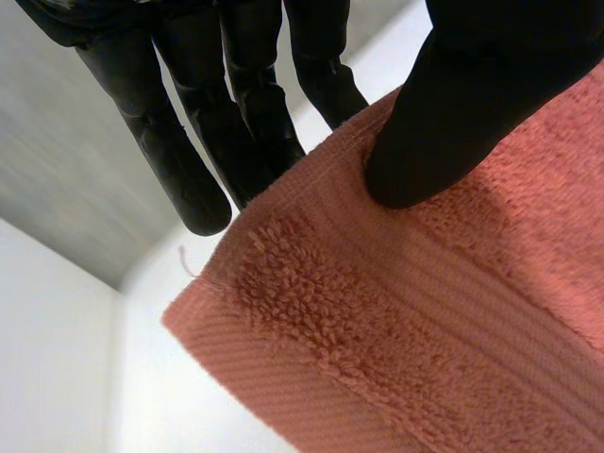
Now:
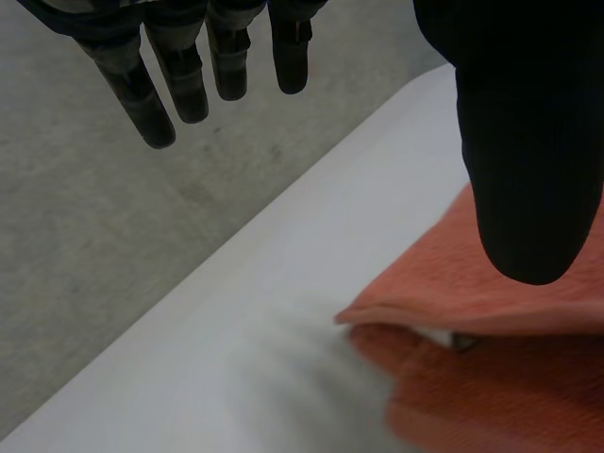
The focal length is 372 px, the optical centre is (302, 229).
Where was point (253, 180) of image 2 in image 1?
out of view
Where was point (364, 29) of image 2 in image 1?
out of view
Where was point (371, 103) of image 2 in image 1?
out of view
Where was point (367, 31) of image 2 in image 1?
out of view
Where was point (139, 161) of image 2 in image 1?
out of view
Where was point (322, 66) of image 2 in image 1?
out of view
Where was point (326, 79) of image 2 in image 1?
out of view
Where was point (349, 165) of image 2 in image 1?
out of view
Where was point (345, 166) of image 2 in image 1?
out of view
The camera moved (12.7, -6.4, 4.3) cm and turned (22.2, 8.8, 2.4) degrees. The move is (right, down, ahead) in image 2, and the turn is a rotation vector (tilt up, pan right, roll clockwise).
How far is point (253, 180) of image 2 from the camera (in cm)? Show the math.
Same point in image 1: out of view, so can't triangulate
Depth ≈ 71.2 cm
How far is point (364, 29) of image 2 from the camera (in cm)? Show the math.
Same point in image 1: out of view, so can't triangulate
Depth ≈ 85.3 cm
